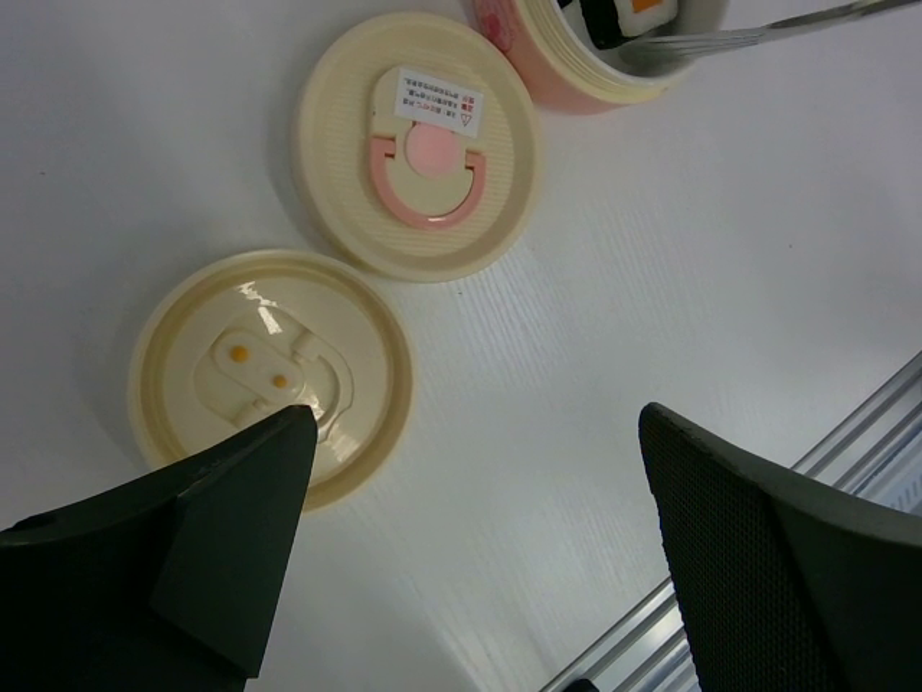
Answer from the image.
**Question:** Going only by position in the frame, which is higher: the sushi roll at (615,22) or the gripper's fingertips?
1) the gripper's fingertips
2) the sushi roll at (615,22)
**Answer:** 2) the sushi roll at (615,22)

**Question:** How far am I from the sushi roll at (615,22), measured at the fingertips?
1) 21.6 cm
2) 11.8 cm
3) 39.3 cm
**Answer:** 1) 21.6 cm

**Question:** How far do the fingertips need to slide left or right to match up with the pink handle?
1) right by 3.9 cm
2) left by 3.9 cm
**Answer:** 2) left by 3.9 cm

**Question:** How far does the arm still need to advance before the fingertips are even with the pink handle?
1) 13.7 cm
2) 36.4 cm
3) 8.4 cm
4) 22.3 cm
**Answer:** 1) 13.7 cm

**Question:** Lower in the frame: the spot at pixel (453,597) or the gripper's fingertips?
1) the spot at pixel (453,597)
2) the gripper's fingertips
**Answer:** 1) the spot at pixel (453,597)

